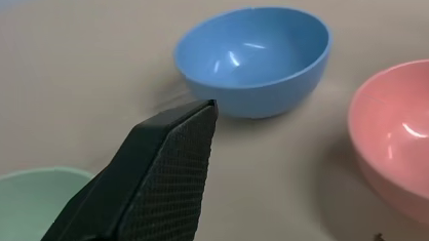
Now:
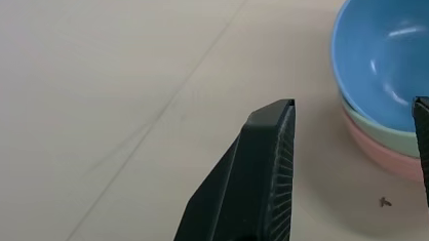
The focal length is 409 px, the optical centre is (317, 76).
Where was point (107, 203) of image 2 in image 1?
hidden
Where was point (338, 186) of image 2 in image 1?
[336, 206]
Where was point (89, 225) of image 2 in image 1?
hidden
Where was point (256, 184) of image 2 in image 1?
on the gripper
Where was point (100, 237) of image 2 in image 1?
hidden
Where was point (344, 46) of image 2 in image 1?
moved
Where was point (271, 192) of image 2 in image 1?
on the gripper
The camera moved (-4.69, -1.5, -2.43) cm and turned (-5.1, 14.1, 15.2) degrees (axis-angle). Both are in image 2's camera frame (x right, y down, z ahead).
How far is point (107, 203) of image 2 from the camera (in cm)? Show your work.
Same point in image 1: hidden, so can't triangulate
Estimated depth ≈ 30.1 cm
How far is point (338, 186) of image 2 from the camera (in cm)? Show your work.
Same point in image 1: (336, 206)
Lens distortion: small
With the camera's turn undone = (336, 206) rotated by (5.1, -14.1, -15.2) degrees = (265, 172)
Shift in x = 265 - 338 = -73 px
Pixels from centre = 265 - 317 = -52 px
Depth = (focal length * move right - pixels from centre * move ahead) / shift = (409 * (-4.69) - (-52) * (-2.43)) / (-73) = (-1918.21 - 126.36) / (-73) = -2044.57 / (-73) = 28.0 cm
